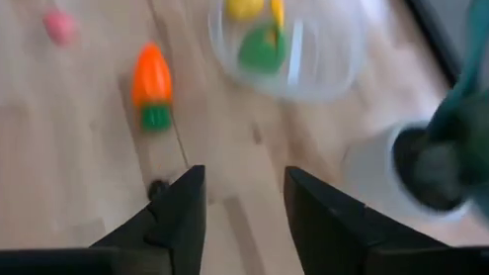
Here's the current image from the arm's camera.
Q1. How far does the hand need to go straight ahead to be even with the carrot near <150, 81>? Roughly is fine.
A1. I'd say 21 cm.

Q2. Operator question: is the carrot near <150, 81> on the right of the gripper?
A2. nope

